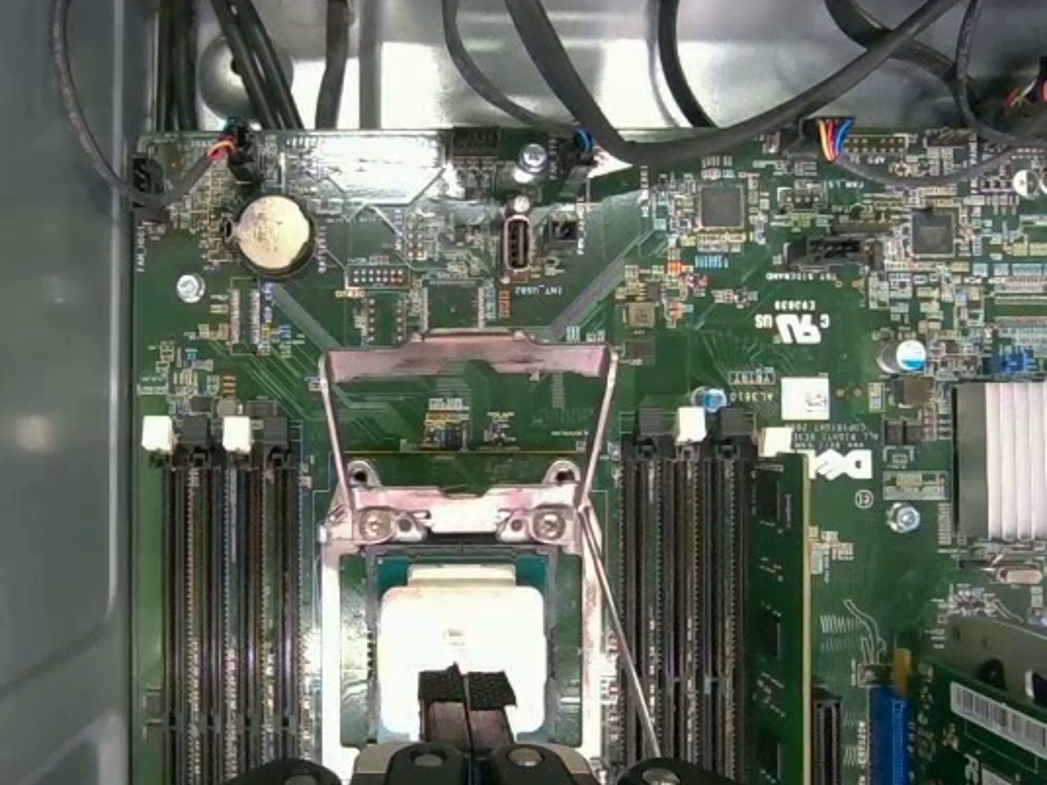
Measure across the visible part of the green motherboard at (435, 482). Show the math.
Physical span ≈ 22.9 cm
Edge pixels: (133, 474), (955, 496)
Apparent span = sqrt((955 - 133)^2 + (496 - 474)^2) = 822 px
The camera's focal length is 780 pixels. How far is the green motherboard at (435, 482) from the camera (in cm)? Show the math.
Depth = focal length * physical span / apparent span = 780 * 22.9 / 822 = 21.7 cm
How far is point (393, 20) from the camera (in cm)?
23.2
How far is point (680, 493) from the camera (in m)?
0.211
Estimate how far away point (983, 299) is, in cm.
21.3
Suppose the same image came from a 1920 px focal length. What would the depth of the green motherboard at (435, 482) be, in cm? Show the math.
Depth = focal length * physical span / apparent span = 1920 * 22.9 / 822 = 53.5 cm
